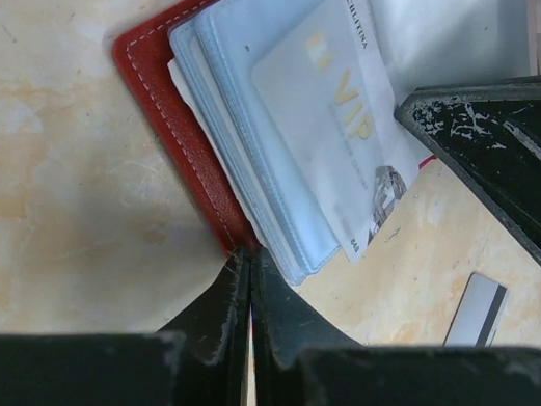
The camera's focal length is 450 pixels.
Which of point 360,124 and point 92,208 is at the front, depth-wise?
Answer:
point 92,208
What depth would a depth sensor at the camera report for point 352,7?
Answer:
5.7 inches
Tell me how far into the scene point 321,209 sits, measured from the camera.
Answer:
6.1 inches
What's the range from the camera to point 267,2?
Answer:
4.9 inches
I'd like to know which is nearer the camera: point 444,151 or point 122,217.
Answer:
point 122,217
